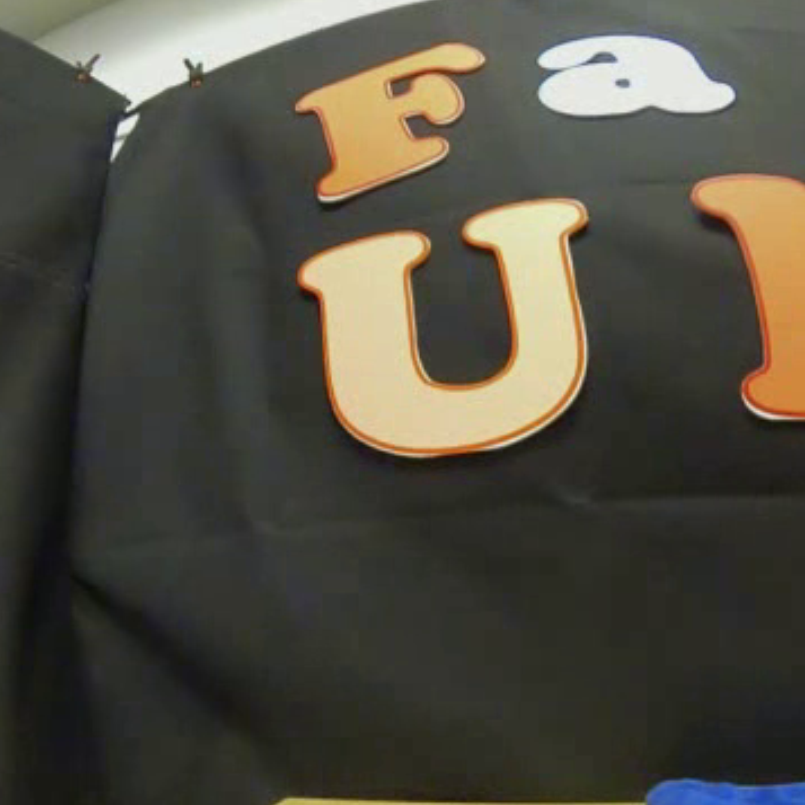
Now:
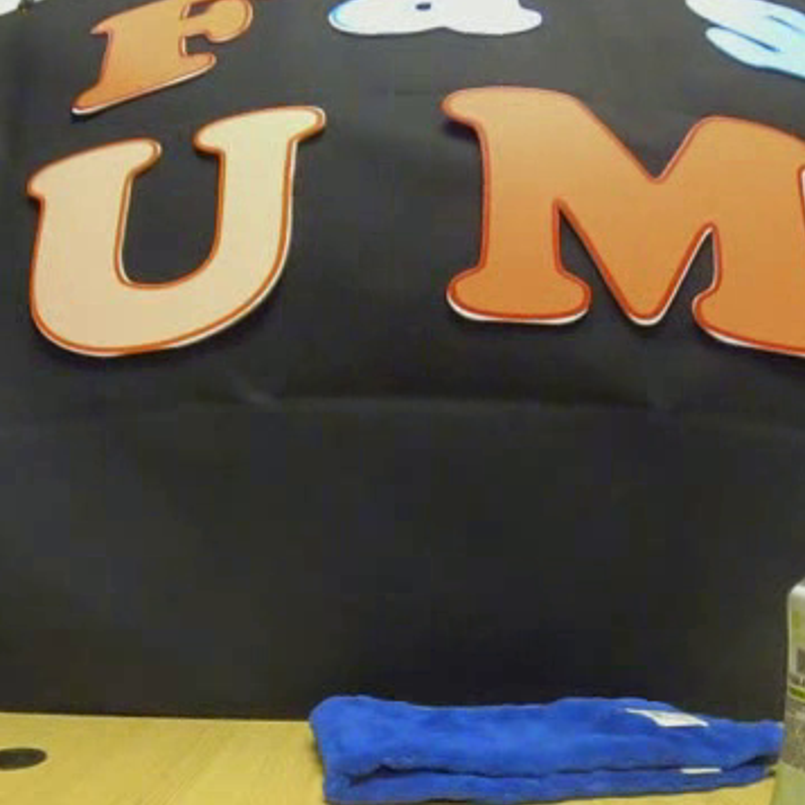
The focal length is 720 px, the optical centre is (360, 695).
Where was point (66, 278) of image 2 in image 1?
[365, 376]
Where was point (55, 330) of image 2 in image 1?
[364, 430]
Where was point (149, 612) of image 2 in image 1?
[487, 701]
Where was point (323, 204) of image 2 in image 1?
[605, 302]
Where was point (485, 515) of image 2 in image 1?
[798, 603]
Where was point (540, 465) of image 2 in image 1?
out of view
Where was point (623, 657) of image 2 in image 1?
out of view
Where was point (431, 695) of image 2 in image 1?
[753, 773]
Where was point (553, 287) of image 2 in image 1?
out of view
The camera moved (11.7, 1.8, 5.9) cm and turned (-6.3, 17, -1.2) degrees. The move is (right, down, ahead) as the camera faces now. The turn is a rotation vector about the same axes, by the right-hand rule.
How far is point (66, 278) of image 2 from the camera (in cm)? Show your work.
Match in image 1: (365, 376)
Lens distortion: too large to triangulate
Depth ≈ 58.8 cm
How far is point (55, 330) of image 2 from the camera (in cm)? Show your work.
Match in image 1: (364, 430)
Lens distortion: too large to triangulate
Depth ≈ 60.3 cm
